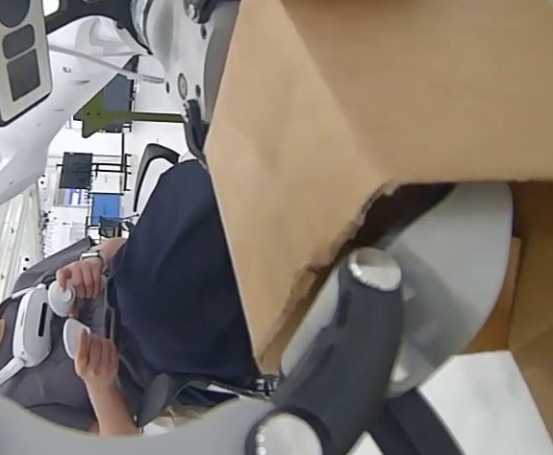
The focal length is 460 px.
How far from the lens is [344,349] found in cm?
7.5

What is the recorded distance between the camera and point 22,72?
0.153 metres

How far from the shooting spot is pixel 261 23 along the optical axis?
11.2 cm

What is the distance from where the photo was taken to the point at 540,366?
0.478 ft

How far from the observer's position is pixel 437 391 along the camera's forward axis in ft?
0.656

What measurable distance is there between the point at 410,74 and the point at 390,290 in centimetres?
4.3

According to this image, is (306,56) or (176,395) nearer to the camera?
(306,56)

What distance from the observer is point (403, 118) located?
0.090 metres

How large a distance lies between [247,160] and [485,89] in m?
0.055

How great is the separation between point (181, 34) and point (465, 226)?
12.5cm

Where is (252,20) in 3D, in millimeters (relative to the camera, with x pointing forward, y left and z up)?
(115, 5, 53)

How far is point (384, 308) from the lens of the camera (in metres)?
0.082

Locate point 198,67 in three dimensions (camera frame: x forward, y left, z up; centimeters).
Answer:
(15.8, 2.7, 5.6)

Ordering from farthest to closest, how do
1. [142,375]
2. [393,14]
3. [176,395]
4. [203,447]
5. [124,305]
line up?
[142,375]
[176,395]
[124,305]
[393,14]
[203,447]

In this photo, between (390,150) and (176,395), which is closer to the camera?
(390,150)

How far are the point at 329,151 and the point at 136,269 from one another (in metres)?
0.573

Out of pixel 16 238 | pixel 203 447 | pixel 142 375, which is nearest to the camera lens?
pixel 203 447

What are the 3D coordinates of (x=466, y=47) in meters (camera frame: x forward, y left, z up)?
(0.108, -0.041, 0.039)

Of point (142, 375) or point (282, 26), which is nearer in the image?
point (282, 26)

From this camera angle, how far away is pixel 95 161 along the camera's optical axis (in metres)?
5.556

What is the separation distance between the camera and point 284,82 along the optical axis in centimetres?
10.5

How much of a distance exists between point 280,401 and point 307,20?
0.076 m
